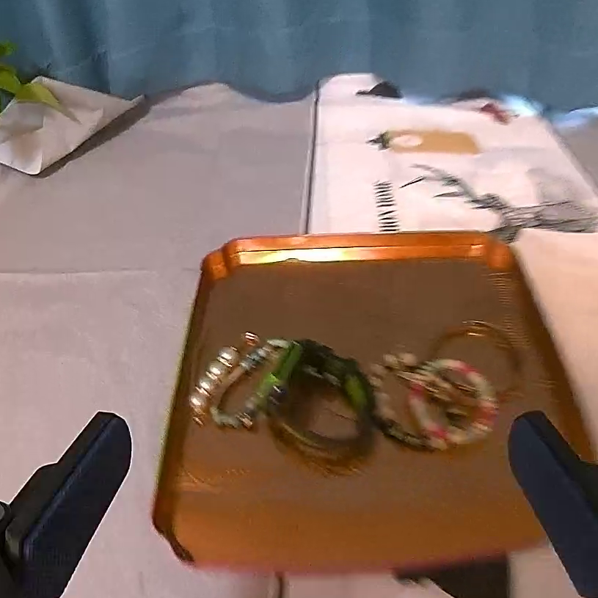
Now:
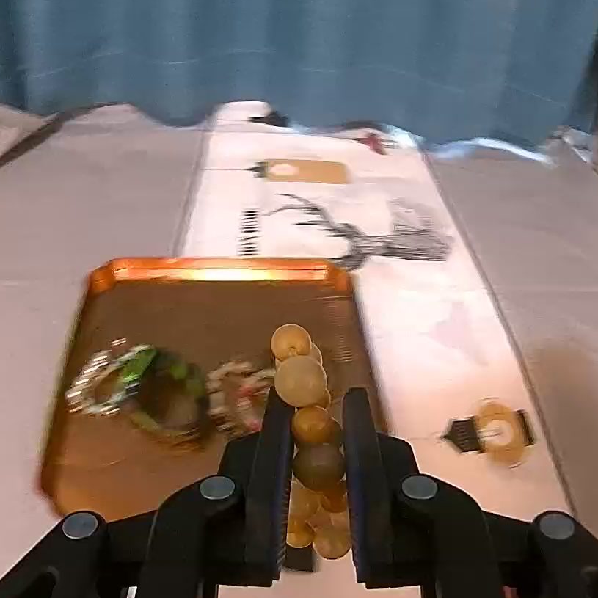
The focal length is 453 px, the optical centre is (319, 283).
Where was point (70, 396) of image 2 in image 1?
[193, 404]
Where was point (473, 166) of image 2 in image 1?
[596, 135]
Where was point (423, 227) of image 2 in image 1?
[567, 198]
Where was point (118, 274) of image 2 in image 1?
[239, 257]
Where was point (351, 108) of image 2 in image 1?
[468, 75]
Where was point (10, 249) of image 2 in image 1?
[102, 237]
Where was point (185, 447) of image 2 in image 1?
[345, 463]
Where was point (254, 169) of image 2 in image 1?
[375, 141]
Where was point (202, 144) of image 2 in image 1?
[316, 118]
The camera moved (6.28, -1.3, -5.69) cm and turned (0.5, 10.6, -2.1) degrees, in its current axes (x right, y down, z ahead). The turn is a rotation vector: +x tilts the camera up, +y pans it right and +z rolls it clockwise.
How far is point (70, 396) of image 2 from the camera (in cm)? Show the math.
In image 1: (193, 404)
Lens distortion: too large to triangulate
Estimated depth ≈ 30.9 cm
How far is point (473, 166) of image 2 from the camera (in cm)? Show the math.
In image 1: (596, 135)
Lens distortion: too large to triangulate
Estimated depth ≈ 65.7 cm
